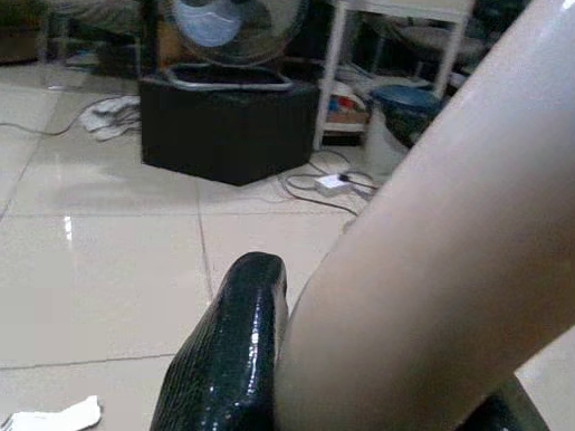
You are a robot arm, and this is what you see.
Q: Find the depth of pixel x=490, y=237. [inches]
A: 2.6 in
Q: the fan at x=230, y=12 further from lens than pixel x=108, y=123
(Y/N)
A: N
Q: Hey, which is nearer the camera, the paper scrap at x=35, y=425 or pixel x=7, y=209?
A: the paper scrap at x=35, y=425
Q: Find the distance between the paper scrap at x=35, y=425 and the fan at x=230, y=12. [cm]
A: 102.6 cm
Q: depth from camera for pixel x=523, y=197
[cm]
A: 6.4 cm
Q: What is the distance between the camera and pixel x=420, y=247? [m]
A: 0.070 m
